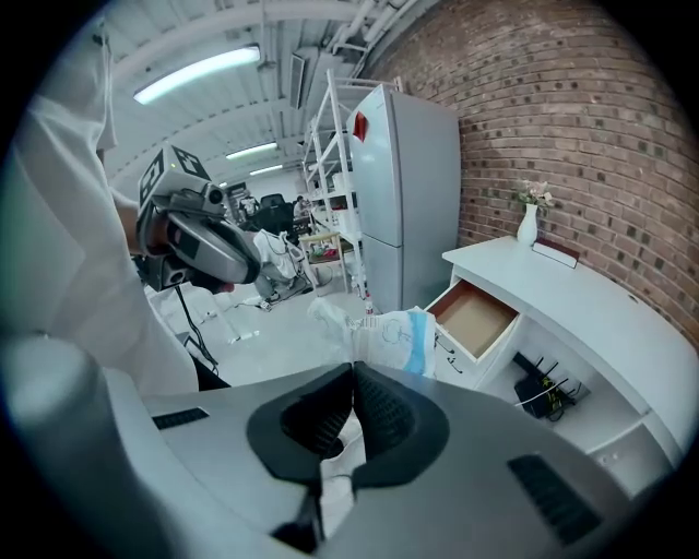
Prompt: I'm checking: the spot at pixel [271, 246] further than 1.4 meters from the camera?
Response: yes

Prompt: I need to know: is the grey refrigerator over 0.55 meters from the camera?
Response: yes

